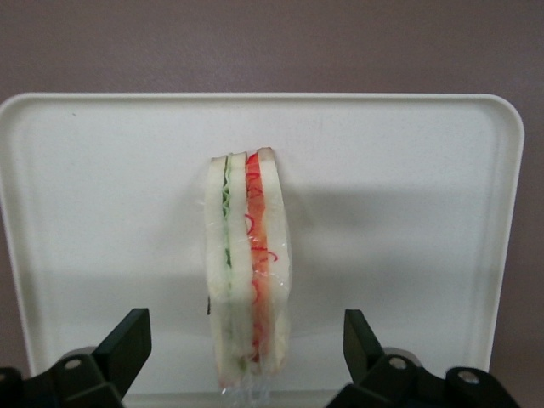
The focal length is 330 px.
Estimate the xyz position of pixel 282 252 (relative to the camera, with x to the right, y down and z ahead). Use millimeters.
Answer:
(5, 25, 190)

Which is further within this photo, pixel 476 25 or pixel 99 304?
pixel 99 304

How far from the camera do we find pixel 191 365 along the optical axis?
281 millimetres

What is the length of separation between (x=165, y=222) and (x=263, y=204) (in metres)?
0.093

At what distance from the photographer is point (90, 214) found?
252 millimetres

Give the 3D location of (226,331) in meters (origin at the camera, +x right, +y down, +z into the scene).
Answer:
(-0.026, 0.067, 0.179)

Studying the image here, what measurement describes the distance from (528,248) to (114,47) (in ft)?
1.154

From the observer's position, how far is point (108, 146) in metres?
0.242

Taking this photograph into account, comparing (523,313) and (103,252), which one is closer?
(103,252)

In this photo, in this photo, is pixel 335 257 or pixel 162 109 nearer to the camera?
pixel 162 109

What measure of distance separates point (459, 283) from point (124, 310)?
276 mm

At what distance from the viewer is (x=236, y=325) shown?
7.04 inches

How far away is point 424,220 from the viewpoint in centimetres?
25.9

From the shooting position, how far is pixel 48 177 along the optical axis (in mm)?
245

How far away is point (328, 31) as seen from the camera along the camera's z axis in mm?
230

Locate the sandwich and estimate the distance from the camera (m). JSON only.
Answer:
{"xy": [249, 264], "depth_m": 0.184}

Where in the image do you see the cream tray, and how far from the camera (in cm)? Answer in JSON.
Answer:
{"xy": [408, 213], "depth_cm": 25.7}

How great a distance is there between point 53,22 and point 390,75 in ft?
0.779

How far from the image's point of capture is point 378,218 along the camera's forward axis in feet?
0.845
